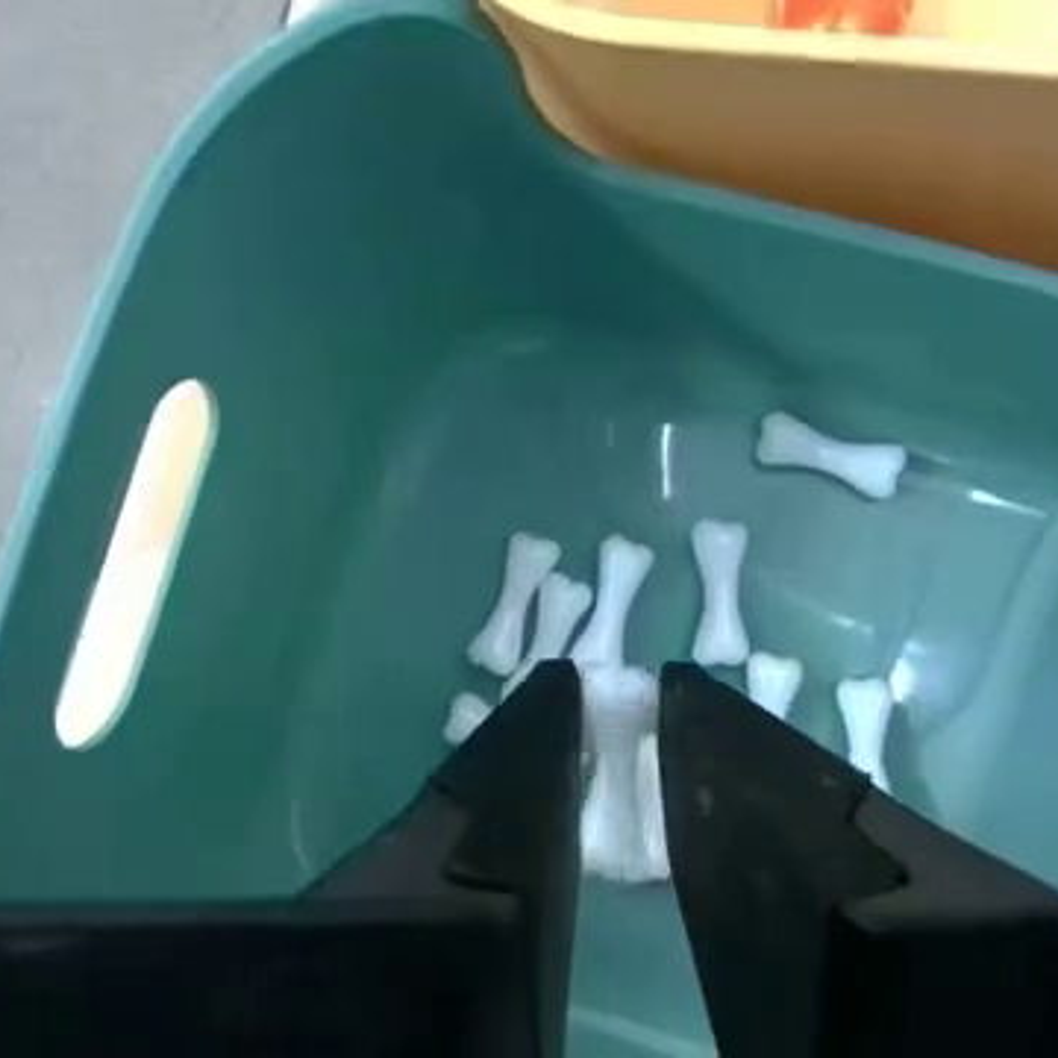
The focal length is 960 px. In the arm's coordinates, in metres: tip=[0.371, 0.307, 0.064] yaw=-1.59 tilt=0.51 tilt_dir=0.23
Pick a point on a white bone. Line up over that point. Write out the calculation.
White bone: pixel (612, 721)
Spot straight below the gripper: (638, 694)
Offset right in the picture ≈ -0.004 m
Offset up in the picture ≈ -0.005 m
Picture right, in the arm's axes = (cos(yaw), sin(yaw)) = (cos(-1.59), sin(-1.59)) = (-0.019, -1.000)
Picture up, in the arm's axes = (-sin(yaw), cos(yaw)) = (1.000, -0.019)
Move = offset right × picture right + offset up × picture up = -0.004 × (-0.019, -1.000) + (-0.005) × (1.000, -0.019) = (-0.005, 0.004) m
New position = tip + move = (0.371, 0.307) + (-0.005, 0.004) = (0.366, 0.311) m
Length of the move = √((-0.005)² + 0.004²) = 0.006 m
Lined up already (within 0.02 m)? 0.006 < 0.02, so yes
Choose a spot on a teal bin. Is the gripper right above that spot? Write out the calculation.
Teal bin: pixel (321, 351)
Spot straight below the gripper: (638, 694)
Offset right in the picture ≈ -0.044 m
Offset up in the picture ≈ 0.050 m
Picture right, in the arm's axes = (cos(yaw), sin(yaw)) = (cos(-1.59), sin(-1.59)) = (-0.019, -1.000)
Picture up, in the arm's axes = (-sin(yaw), cos(yaw)) = (1.000, -0.019)
Move = offset right × picture right + offset up × picture up = -0.044 × (-0.019, -1.000) + 0.050 × (1.000, -0.019) = (0.051, 0.043) m
New position = tip + move = (0.371, 0.307) + (0.051, 0.043) = (0.422, 0.350) m
Length of the move = √(0.051² + 0.043²) = 0.067 m
Lined up (within 0.02 m)? 0.067 ≥ 0.02, so no
